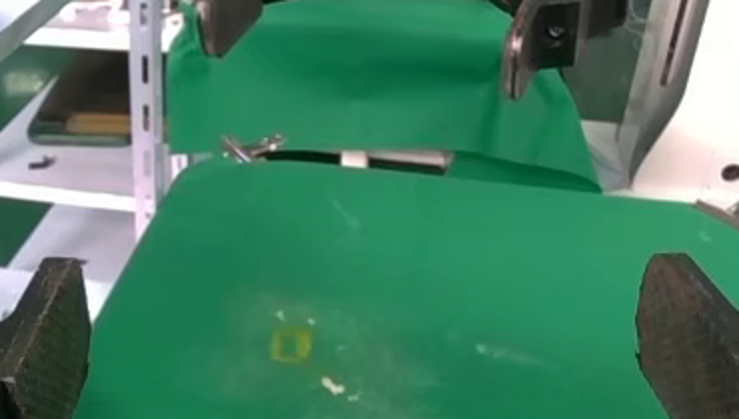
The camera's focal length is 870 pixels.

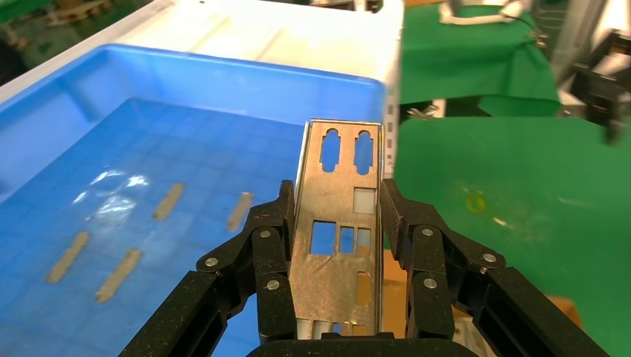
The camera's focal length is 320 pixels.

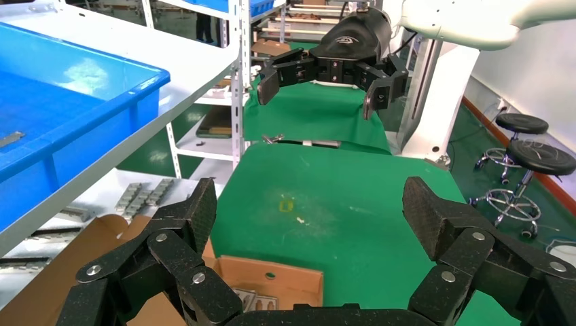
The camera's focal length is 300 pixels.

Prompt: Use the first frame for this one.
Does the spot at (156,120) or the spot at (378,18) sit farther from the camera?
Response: the spot at (378,18)

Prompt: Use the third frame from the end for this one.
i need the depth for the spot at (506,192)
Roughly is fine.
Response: 3 ft

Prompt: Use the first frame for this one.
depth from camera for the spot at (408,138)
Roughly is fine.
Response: 5 ft

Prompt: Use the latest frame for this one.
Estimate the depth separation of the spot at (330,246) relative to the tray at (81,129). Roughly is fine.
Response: 1 ft

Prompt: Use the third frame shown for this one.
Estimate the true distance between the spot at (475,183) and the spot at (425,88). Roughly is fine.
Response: 3 ft

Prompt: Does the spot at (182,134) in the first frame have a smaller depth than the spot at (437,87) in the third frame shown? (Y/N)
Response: Y

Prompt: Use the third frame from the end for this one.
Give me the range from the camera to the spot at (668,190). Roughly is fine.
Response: 7 ft

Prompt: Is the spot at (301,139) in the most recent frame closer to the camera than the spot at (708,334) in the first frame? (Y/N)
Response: N

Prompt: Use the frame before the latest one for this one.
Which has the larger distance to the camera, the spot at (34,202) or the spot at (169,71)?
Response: the spot at (169,71)

